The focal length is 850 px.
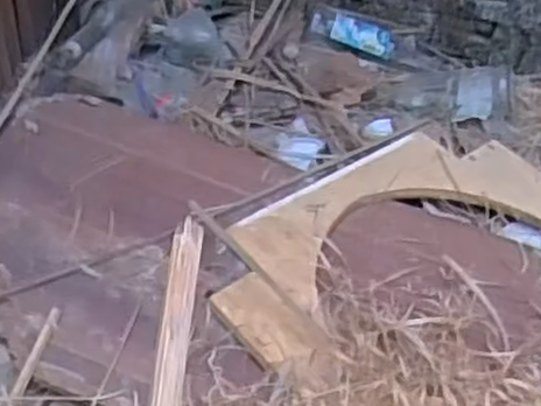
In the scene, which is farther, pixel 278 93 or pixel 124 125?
pixel 278 93

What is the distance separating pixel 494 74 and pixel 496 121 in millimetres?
73

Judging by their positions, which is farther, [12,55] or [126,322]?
[12,55]

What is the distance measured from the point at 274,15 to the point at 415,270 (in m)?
0.552

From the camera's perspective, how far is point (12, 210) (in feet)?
3.381

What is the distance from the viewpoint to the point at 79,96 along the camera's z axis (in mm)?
1170

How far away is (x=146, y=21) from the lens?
127.4 cm

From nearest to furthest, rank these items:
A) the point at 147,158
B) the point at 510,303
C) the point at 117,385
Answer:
1. the point at 117,385
2. the point at 510,303
3. the point at 147,158

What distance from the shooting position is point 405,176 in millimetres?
1104

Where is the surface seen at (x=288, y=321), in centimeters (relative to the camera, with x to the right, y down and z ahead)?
(1.9, 12.6, 89.6)

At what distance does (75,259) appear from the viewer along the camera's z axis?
3.259 feet

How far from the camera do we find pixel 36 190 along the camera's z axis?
1055mm

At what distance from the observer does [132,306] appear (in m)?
0.947

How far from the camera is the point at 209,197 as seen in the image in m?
1.069

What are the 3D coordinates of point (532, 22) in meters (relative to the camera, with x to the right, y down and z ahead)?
(0.401, -0.276, 1.311)

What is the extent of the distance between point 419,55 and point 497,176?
0.360 m

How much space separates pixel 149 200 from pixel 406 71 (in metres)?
0.498

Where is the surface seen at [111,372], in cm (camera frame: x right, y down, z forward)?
(-16.7, 17.8, 88.2)

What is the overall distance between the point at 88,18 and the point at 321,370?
724 millimetres

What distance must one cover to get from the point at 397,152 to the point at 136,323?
0.425 metres

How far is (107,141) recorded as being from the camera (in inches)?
44.09

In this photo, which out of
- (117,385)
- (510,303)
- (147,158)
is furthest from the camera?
(147,158)

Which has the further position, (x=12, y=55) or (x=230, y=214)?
(x=12, y=55)
